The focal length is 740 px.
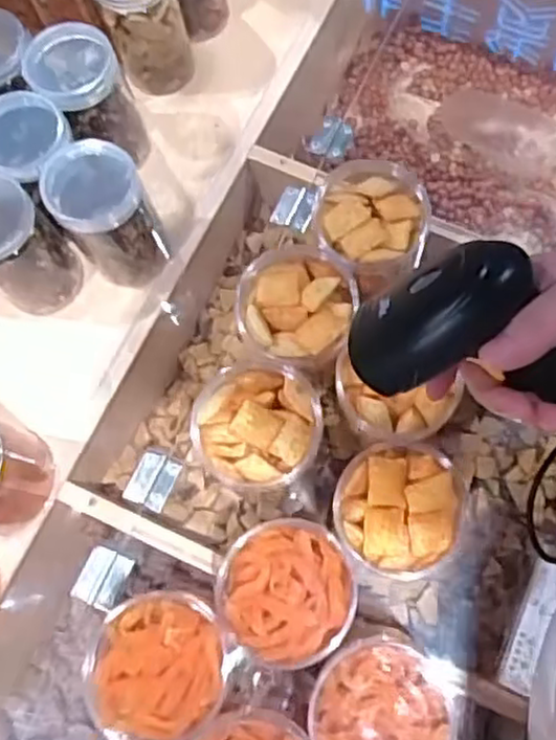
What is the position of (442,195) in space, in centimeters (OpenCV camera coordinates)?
(17.9, -19.0, 78.4)

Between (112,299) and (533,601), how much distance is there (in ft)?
1.330

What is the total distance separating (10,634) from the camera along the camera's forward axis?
693mm

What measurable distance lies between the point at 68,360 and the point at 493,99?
534mm

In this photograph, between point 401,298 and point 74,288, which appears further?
point 74,288

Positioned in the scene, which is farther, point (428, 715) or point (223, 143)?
point (223, 143)

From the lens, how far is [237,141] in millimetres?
660

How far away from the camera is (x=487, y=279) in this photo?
1.077 ft

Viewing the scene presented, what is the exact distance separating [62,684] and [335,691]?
13.15 inches

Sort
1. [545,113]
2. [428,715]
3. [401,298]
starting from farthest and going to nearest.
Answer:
1. [545,113]
2. [428,715]
3. [401,298]

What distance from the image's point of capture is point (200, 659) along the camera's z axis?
1.520ft

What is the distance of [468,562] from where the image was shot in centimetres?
62.7

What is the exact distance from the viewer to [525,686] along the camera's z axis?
0.527 m

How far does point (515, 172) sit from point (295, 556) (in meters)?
0.528

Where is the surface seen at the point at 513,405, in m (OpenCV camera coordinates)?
(0.114, 0.017, 0.354)

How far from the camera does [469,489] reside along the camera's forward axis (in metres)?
0.643

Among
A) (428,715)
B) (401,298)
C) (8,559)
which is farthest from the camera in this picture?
(8,559)

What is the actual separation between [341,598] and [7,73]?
457 millimetres

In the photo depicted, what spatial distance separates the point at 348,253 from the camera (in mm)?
524

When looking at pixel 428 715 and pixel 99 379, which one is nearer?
pixel 428 715

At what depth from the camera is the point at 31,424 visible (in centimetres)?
61.0

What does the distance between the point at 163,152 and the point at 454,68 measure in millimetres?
396

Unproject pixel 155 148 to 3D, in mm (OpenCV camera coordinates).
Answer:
(-109, -199, 664)
